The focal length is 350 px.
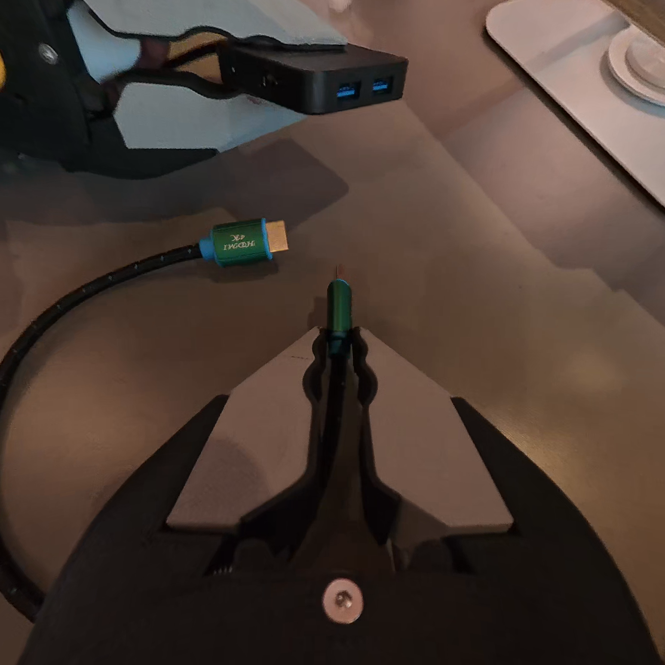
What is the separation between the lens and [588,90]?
0.784 feet

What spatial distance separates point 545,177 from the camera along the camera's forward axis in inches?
8.46

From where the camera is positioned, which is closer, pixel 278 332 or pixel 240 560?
pixel 240 560

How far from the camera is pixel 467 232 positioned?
199 mm

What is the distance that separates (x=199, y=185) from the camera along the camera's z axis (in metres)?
0.220

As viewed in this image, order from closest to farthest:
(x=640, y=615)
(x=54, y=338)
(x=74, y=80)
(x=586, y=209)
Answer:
(x=640, y=615) < (x=74, y=80) < (x=54, y=338) < (x=586, y=209)

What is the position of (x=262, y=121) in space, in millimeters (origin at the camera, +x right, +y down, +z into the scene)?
(-31, -95, 170)

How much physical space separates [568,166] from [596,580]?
9.46 inches

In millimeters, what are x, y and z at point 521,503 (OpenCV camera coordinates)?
(37, 34, 64)

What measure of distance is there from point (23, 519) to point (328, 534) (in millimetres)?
129

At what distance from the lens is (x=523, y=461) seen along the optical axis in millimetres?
73

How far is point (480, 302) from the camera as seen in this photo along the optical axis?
180 mm

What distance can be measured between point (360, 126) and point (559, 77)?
14.0cm

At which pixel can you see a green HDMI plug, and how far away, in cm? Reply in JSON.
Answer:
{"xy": [338, 307], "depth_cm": 14.5}

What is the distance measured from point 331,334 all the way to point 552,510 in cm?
9.6

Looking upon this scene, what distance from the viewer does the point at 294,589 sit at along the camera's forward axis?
48mm

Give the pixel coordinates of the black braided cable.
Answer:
(0,397)

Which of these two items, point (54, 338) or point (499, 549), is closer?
point (499, 549)

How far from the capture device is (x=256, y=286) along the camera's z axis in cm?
18.9
